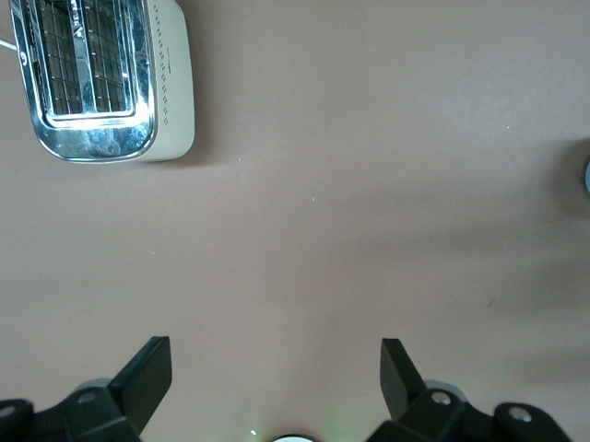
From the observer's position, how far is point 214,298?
2.133 ft

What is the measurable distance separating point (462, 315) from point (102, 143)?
636 millimetres

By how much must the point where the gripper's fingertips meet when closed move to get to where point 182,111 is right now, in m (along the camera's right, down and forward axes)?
(-0.156, -0.226, 0.351)

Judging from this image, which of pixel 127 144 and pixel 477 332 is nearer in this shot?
pixel 127 144

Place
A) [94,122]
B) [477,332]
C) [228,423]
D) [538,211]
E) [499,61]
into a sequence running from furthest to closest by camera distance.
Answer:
[228,423]
[477,332]
[538,211]
[499,61]
[94,122]

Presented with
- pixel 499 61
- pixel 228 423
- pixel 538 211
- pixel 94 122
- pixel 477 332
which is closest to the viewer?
pixel 94 122

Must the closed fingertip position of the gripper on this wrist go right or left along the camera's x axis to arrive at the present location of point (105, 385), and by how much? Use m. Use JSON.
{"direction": "left", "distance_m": 0.053}

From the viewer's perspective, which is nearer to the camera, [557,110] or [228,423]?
[557,110]

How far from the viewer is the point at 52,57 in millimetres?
428

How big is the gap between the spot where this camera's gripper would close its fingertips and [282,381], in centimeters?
56.7

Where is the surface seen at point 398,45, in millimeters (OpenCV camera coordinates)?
(161, -286, 565)

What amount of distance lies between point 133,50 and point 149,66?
0.03 m

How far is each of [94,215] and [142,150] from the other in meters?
0.27

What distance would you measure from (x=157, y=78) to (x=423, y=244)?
0.48 meters

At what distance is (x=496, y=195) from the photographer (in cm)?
60.7

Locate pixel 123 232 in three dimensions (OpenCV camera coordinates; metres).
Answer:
(-0.308, 0.013, 0.630)

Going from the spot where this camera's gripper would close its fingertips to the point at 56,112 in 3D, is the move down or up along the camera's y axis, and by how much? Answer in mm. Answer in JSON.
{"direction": "up", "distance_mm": 198}

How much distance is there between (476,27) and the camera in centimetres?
55.8

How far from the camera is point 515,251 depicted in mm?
625

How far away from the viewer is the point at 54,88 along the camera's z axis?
0.43 metres

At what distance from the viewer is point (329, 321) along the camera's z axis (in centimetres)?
65.5

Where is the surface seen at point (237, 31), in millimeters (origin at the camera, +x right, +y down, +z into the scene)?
(-96, -308, 565)

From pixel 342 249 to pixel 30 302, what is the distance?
0.58 meters

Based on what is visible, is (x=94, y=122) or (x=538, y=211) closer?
(x=94, y=122)

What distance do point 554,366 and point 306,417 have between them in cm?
47.9

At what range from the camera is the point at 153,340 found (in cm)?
14.3

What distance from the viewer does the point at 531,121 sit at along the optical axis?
0.58 meters
